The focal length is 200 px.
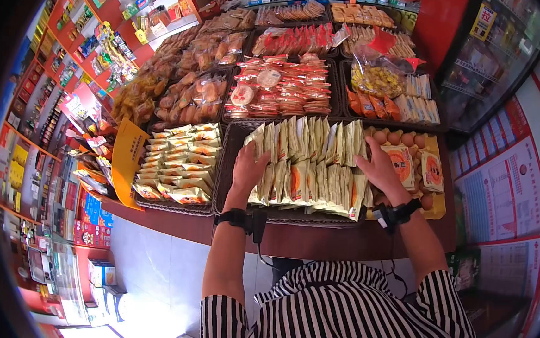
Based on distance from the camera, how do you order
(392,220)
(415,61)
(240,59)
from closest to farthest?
1. (392,220)
2. (415,61)
3. (240,59)

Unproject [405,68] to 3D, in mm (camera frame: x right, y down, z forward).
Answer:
(475, -368, 504)

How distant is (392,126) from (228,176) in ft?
1.71

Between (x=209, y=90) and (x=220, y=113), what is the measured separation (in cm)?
10.1

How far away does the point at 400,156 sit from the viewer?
43.9 cm

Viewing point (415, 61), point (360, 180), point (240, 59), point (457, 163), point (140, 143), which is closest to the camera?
point (360, 180)

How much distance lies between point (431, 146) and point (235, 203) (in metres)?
0.63

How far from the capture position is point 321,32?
705 mm

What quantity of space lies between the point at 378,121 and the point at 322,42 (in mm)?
414

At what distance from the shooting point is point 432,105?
0.50 metres

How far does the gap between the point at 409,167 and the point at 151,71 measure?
1237 millimetres

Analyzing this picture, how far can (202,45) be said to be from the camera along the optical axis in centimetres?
75.9

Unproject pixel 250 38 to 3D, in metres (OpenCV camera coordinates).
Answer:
(-0.109, -0.629, 0.790)

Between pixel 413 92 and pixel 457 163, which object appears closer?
pixel 413 92

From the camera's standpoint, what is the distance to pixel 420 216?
0.903 feet

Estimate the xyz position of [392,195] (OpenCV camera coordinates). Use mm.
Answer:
(232, 51, 316)

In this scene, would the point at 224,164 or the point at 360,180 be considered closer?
the point at 360,180

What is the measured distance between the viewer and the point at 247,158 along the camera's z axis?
446 mm

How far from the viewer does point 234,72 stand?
71.8 cm

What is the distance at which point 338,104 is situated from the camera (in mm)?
551

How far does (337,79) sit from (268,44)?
1.091ft

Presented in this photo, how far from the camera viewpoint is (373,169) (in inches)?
13.66

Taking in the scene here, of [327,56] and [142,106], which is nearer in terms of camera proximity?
[327,56]
